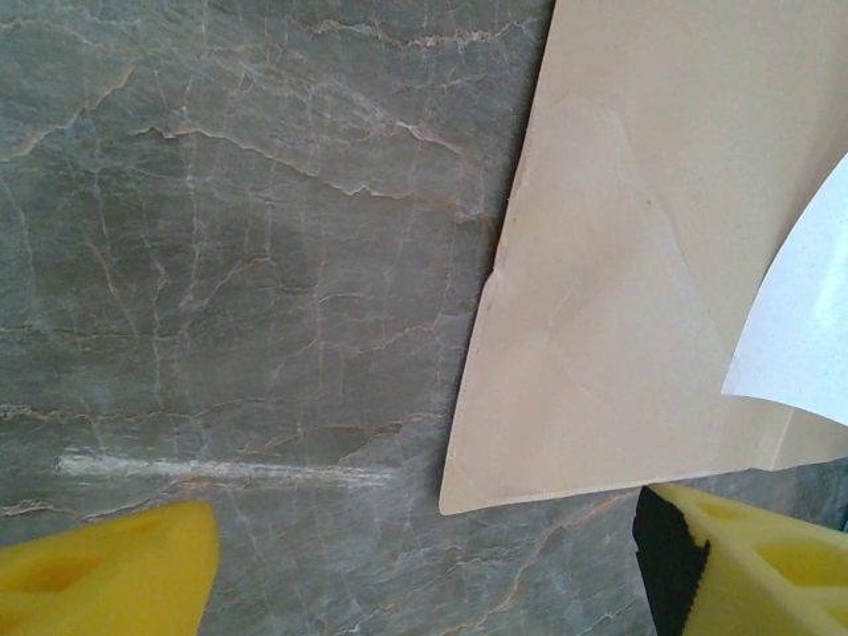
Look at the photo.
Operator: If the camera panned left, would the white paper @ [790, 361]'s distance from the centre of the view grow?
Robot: yes
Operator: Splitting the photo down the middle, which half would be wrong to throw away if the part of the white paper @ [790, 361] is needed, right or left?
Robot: right
